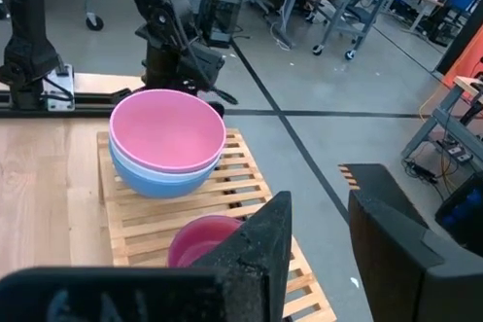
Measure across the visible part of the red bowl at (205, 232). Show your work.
Actual size ≈ 8.5 cm
Opposite edges: (167, 261), (226, 217)
Size in the image = √((226 - 167)² + (261 - 217)²) = 74 px
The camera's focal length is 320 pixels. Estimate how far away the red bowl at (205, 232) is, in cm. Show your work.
Depth = focal length × actual size / size in the image = 320 × 8.5 / 74 = 36.8 cm
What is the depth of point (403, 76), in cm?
451.4
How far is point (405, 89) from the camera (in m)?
4.14
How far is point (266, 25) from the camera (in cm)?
402.2
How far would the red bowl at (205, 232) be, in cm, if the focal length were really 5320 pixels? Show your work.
Depth = focal length × actual size / size in the image = 5320 × 8.5 / 74 = 611.1 cm
